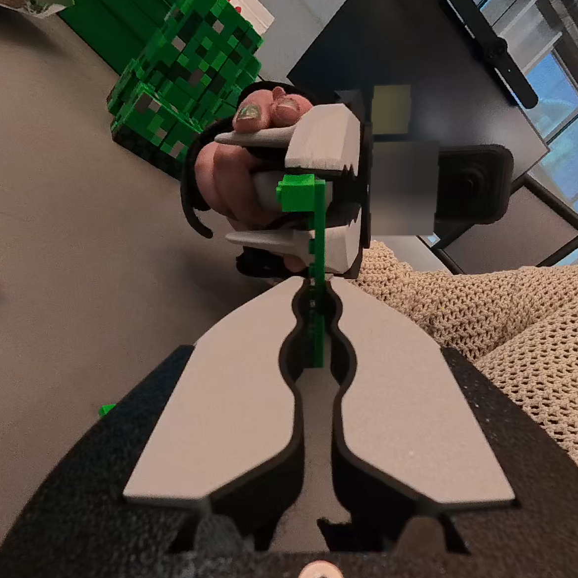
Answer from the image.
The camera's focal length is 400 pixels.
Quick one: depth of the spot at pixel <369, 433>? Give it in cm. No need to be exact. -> 7
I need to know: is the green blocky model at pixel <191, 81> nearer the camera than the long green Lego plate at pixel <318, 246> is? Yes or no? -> no
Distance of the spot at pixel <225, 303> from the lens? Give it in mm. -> 287
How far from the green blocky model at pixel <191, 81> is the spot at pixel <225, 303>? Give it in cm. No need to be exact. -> 22
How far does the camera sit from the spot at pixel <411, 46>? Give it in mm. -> 2551
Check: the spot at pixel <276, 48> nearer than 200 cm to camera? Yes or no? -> no
